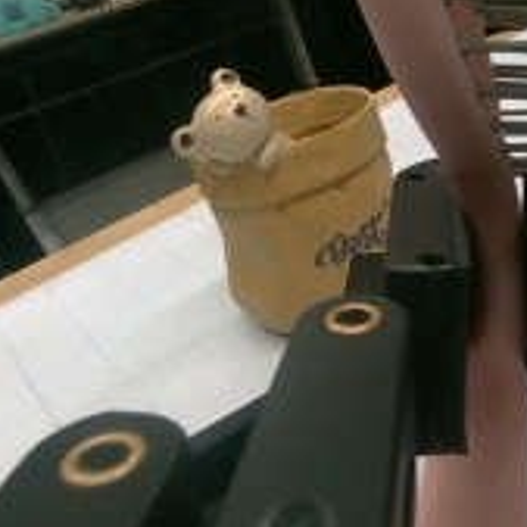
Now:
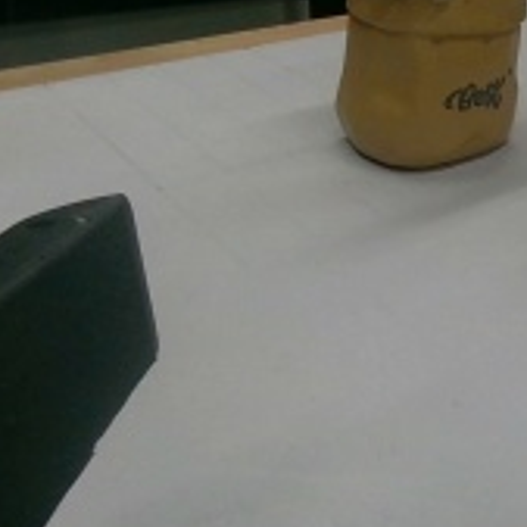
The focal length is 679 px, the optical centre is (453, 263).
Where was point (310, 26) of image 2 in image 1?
hidden
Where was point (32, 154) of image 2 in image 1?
out of view
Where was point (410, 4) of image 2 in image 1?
[239, 180]
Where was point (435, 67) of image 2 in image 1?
[289, 232]
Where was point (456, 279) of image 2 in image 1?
hidden
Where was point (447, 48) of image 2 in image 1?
[296, 210]
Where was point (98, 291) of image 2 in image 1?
on the gripper
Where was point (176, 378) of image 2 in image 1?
out of view
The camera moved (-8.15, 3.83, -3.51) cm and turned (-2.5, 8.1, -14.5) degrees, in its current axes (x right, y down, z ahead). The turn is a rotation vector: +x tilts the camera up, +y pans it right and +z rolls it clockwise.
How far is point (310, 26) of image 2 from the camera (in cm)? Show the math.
In image 1: hidden, so can't triangulate
Depth by eye ~ 52.8 cm
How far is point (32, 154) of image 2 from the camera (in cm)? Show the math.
In image 1: out of view, so can't triangulate
Depth by eye ~ 29.7 cm
